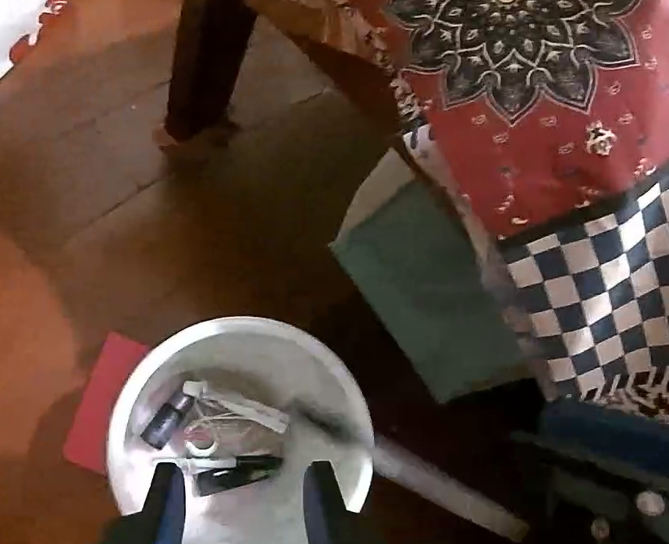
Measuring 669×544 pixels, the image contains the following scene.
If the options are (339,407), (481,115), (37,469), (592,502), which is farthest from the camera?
(37,469)

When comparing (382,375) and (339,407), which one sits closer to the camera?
(339,407)

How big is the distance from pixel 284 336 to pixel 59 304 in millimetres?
282

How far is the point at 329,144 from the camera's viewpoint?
2.112 feet

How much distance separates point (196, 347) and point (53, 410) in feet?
0.74

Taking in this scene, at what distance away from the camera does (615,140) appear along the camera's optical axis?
0.17 meters

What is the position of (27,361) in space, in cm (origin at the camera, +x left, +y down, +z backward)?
(31.7, 8.5, -41.8)

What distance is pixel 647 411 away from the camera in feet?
0.71

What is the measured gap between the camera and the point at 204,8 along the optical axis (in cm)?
35.6

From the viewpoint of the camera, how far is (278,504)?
0.39 meters

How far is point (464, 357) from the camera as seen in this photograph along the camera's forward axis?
1.721 feet

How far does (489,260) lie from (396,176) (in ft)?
0.87

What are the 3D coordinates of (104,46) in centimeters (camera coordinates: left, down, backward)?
(30.1, -33.4, -56.9)

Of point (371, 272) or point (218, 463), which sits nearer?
point (218, 463)

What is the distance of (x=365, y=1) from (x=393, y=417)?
1.509ft

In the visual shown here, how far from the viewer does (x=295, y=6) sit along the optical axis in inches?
10.23

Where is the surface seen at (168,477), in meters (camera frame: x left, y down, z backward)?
(0.040, 0.050, -0.104)

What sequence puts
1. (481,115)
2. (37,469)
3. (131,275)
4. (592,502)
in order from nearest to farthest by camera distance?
1. (592,502)
2. (481,115)
3. (37,469)
4. (131,275)

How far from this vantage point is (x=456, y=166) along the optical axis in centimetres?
20.0

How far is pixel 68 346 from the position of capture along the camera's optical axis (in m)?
0.44

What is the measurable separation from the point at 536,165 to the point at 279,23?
0.19 metres

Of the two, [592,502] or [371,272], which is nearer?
[592,502]

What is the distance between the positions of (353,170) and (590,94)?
48.8 cm
